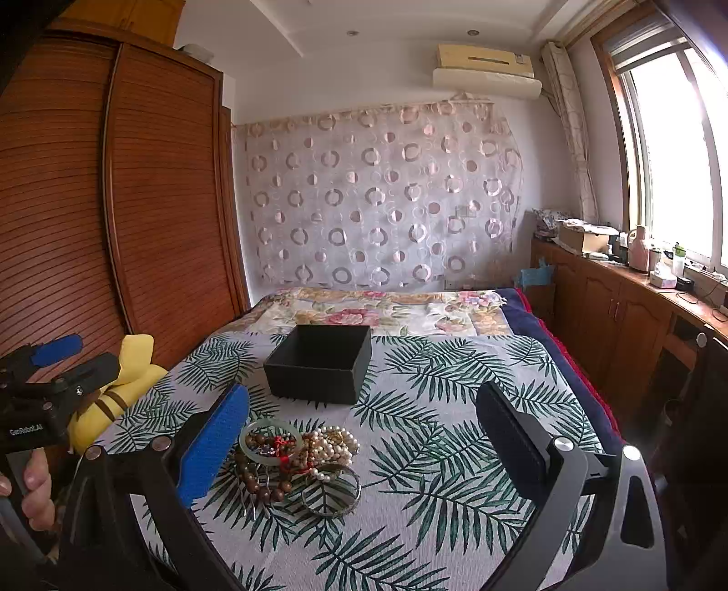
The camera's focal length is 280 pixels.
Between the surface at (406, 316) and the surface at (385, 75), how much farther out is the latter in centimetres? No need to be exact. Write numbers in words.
thirty-eight centimetres
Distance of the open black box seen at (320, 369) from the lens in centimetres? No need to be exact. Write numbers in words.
thirty-four centimetres
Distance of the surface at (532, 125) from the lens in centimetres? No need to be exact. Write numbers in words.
one hundred sixty-two centimetres
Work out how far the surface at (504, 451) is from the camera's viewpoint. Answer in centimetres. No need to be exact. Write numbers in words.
eight centimetres
